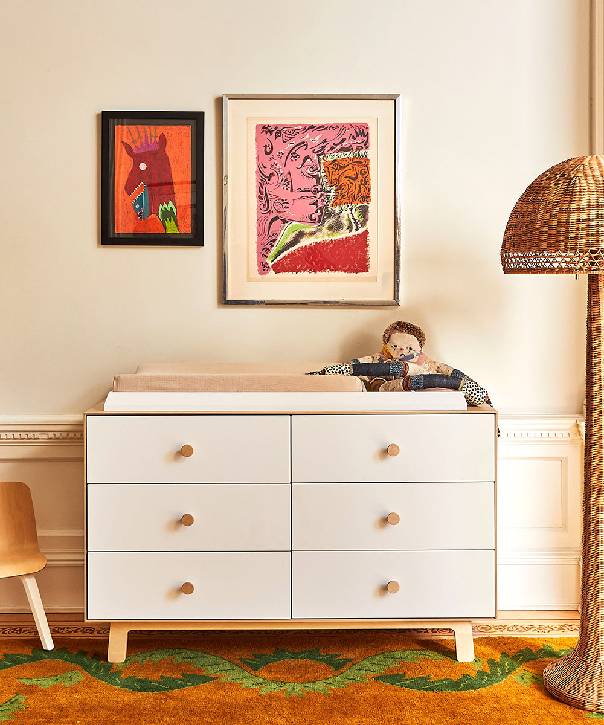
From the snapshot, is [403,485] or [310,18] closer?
[403,485]

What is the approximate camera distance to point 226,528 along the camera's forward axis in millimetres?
1799

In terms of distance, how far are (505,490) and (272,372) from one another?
1026 mm

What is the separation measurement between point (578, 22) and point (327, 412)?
5.84 ft

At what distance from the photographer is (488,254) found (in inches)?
89.3

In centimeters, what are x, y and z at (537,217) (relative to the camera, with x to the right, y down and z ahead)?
(64, -40, 161)

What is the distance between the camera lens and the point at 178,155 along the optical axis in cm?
220

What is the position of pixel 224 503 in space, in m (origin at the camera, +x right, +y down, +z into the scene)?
(-0.24, 0.43, 1.80)

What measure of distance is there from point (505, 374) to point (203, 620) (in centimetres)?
140

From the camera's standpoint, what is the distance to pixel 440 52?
2.21m

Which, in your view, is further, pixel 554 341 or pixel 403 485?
pixel 554 341

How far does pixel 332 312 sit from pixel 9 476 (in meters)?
1.38

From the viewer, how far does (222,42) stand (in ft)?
7.18

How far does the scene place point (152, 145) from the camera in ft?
7.20

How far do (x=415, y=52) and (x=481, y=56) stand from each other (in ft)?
0.82

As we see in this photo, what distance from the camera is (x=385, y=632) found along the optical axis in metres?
2.08

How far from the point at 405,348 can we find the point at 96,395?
46.2 inches

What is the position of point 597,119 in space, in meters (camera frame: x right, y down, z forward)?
(1.10, -0.90, 2.19)

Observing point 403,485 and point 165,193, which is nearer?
point 403,485

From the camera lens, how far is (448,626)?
1.83 m

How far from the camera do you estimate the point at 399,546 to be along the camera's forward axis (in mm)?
1805
